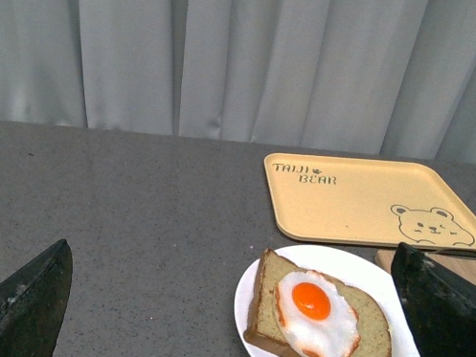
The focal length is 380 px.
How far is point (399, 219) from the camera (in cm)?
58.1
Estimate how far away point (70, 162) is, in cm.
65.9
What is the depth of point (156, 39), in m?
0.656
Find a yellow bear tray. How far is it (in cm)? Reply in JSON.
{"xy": [329, 199], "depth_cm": 61.2}
